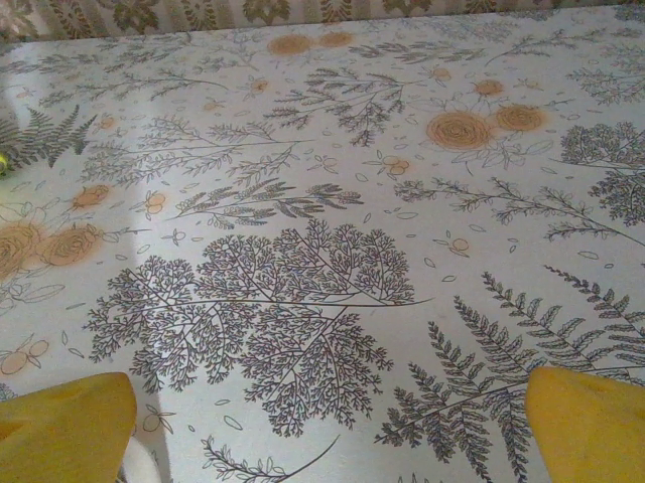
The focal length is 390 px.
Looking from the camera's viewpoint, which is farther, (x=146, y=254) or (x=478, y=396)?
(x=146, y=254)

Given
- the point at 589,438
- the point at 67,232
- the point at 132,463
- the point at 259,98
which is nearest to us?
the point at 589,438

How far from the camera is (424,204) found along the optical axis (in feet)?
0.705

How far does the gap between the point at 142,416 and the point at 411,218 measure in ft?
0.507

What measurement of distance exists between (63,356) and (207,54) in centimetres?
27.6

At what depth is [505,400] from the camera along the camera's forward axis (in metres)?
0.149

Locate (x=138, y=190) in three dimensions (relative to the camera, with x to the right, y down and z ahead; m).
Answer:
(-0.116, -0.031, 0.242)

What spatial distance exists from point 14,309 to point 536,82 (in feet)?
1.150

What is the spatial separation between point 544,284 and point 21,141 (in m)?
0.356

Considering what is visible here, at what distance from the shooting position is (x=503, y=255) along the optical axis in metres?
0.190

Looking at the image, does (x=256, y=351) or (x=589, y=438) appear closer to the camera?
(x=589, y=438)

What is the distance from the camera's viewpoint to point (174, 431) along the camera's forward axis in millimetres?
153

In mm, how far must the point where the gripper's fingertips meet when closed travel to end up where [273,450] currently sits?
70

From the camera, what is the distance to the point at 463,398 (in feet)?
0.495

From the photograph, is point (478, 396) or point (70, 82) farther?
point (70, 82)

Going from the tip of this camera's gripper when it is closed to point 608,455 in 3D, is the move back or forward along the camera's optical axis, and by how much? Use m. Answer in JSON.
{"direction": "back", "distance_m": 0.025}

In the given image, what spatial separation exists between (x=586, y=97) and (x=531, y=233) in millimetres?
135

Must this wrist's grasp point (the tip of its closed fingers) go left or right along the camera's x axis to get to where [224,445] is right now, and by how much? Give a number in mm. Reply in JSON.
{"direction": "left", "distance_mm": 40}

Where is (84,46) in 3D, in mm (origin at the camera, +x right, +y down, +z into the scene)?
(-236, -190, 380)

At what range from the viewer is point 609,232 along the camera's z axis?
19.3 cm

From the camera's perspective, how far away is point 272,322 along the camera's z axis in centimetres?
17.8

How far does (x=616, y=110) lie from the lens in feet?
0.821

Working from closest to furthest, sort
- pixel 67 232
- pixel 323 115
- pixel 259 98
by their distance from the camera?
1. pixel 67 232
2. pixel 323 115
3. pixel 259 98

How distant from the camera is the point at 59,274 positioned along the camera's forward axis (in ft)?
0.678

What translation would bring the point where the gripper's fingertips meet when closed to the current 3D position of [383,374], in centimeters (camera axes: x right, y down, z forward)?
(2.2, 1.9, 6.6)

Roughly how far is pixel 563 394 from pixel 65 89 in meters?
0.405

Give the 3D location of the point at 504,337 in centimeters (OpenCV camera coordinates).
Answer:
(7.5, 4.1, 16.5)
